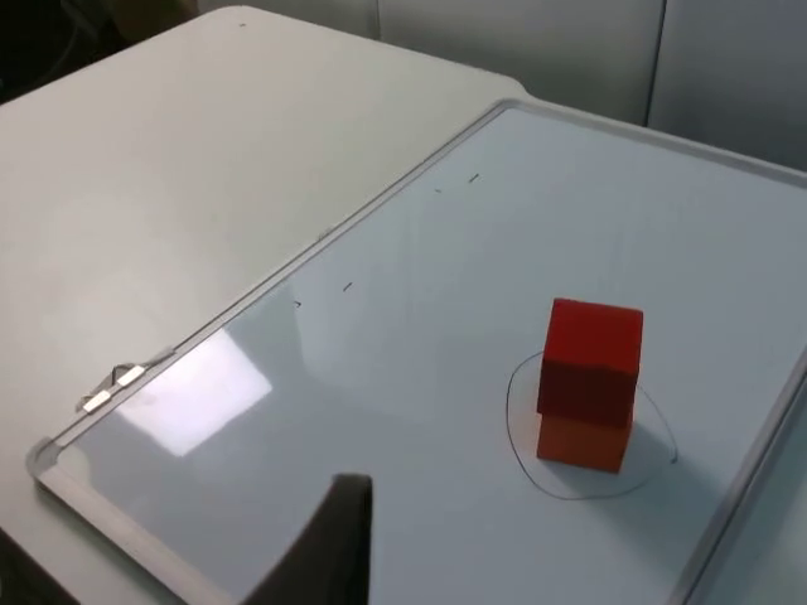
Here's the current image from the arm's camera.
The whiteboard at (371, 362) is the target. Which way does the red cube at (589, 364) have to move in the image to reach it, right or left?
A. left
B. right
A
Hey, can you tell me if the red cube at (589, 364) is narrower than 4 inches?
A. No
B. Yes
B
